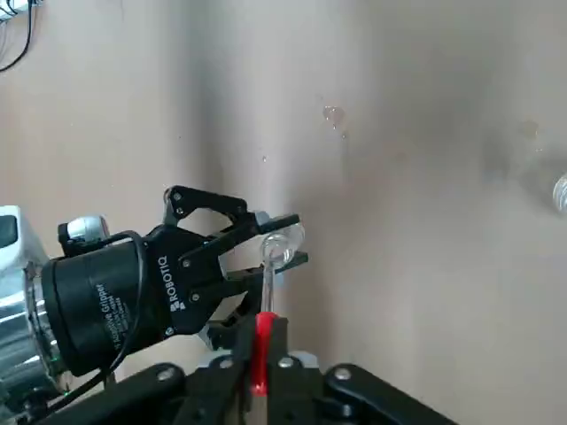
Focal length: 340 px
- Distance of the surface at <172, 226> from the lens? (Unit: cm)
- 24.5 cm
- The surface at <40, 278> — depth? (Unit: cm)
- 21.0 cm
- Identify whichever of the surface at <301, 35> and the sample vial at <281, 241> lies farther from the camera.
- The surface at <301, 35>
